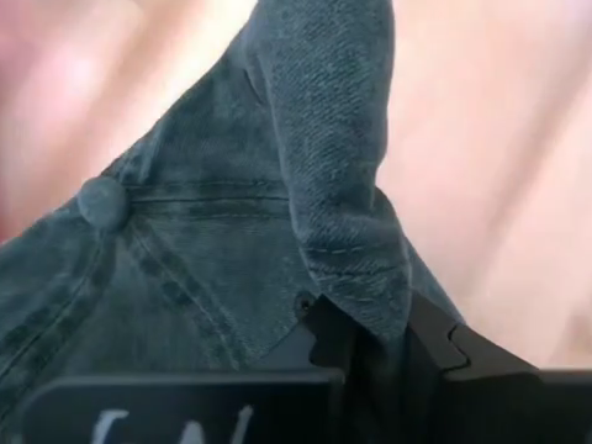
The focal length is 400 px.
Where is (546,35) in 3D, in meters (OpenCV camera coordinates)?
(0.133, -0.099, 0.199)

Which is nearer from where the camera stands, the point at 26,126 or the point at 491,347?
the point at 491,347

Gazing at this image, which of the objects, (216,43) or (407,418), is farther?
(216,43)

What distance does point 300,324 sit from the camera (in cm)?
7.5

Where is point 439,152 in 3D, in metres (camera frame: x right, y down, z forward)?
(0.073, -0.036, 0.199)

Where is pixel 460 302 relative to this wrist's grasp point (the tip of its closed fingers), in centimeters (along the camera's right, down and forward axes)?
(6.0, 1.9, 7.8)

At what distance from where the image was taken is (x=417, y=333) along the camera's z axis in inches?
2.75

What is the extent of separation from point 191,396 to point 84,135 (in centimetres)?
23.2

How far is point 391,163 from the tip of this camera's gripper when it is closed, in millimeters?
110

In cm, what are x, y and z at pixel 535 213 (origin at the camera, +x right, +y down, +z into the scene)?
(11.8, -0.4, 18.6)

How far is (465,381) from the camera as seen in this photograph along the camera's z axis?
0.05 metres

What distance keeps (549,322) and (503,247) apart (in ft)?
0.13

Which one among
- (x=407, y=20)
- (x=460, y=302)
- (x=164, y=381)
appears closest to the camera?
(x=164, y=381)

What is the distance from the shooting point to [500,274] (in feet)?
0.61

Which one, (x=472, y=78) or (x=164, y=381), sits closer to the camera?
(x=164, y=381)

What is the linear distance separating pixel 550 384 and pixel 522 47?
0.22m

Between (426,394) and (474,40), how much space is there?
20.2 cm

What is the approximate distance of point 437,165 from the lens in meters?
0.20

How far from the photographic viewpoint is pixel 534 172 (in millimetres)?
189

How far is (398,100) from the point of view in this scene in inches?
8.12

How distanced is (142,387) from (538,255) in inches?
7.76

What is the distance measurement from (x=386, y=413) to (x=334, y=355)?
2.6 centimetres

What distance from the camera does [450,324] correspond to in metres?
0.07

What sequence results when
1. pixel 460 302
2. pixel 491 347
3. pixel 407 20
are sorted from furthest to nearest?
pixel 407 20, pixel 460 302, pixel 491 347

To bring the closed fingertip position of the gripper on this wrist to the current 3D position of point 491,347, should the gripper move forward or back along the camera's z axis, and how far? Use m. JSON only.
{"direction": "back", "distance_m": 0.045}

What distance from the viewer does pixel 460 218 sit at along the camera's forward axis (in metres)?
0.19

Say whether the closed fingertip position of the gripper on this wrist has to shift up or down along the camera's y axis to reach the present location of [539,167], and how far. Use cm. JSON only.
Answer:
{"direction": "up", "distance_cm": 4.8}
